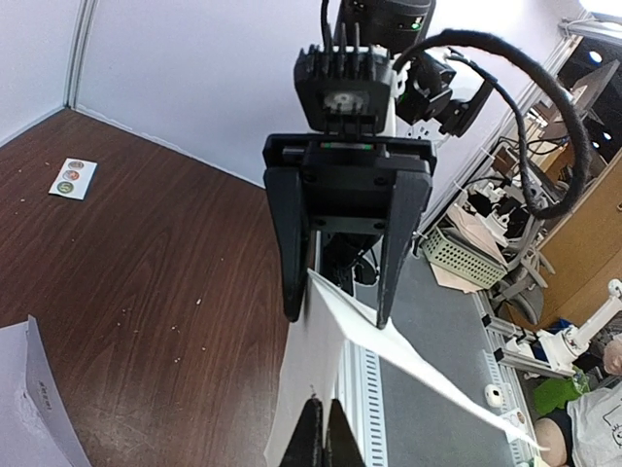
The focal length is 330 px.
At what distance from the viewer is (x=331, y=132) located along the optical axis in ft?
0.59

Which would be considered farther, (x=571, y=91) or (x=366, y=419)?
(x=571, y=91)

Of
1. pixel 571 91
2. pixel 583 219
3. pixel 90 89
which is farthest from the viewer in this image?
pixel 583 219

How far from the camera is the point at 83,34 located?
52.4 cm

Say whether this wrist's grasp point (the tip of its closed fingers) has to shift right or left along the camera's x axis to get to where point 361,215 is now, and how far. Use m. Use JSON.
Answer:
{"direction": "right", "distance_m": 0.025}

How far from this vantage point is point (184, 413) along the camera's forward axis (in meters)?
0.33

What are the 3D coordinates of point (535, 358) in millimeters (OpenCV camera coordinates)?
(670, 355, 820)

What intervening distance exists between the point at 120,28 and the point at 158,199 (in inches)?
17.47

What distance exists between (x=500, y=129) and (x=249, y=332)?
700mm

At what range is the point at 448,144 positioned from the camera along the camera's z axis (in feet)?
2.35

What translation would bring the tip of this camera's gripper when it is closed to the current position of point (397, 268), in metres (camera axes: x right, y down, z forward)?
(0.037, -0.041, 0.065)

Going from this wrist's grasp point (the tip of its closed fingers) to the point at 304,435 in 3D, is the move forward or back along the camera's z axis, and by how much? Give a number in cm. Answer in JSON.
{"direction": "back", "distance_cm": 2.2}

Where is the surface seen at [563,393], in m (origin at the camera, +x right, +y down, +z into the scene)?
(1.800, 1.105, 1.781)

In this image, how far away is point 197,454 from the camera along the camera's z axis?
0.30 metres

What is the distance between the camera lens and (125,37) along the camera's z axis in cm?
56.2

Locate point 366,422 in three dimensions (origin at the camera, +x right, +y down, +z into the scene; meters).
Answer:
(0.070, 0.264, 0.432)

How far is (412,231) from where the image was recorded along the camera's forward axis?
160 millimetres

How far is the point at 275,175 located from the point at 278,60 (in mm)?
567

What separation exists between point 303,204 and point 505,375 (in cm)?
77.2

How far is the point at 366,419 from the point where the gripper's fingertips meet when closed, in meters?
0.41

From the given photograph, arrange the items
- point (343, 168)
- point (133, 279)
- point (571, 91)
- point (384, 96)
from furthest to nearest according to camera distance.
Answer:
point (571, 91), point (133, 279), point (343, 168), point (384, 96)

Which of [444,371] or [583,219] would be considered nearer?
[444,371]

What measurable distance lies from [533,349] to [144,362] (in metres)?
1.03

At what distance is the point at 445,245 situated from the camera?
823 mm

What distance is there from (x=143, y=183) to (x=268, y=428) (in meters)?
0.49

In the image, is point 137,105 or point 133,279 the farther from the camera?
point 137,105

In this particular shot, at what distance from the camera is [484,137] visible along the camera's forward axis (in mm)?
695
